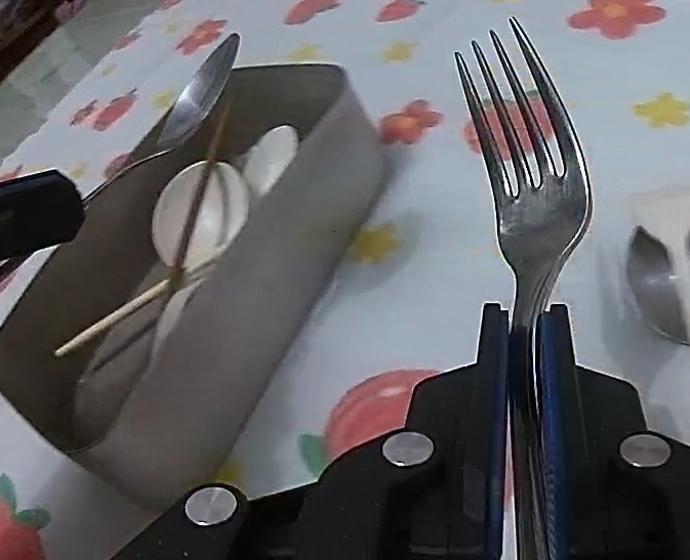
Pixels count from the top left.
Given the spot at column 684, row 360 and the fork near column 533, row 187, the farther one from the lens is the spot at column 684, row 360.
